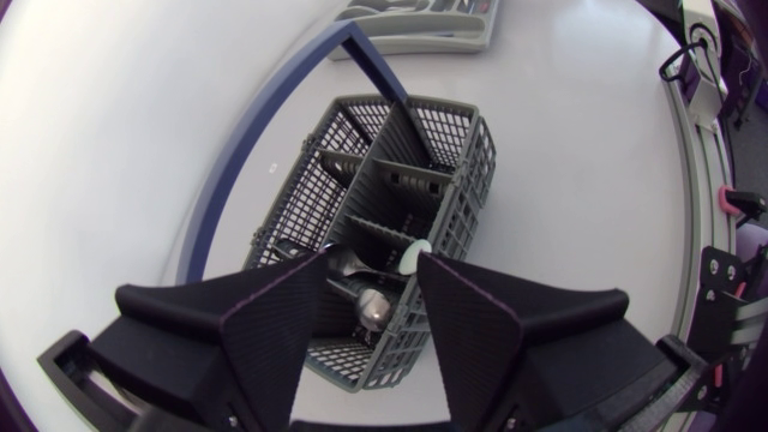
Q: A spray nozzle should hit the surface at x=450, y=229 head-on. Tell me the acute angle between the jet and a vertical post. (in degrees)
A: 84°.
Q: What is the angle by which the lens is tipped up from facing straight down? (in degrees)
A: 32°.
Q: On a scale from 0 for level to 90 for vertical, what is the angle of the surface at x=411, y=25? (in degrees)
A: 84°.
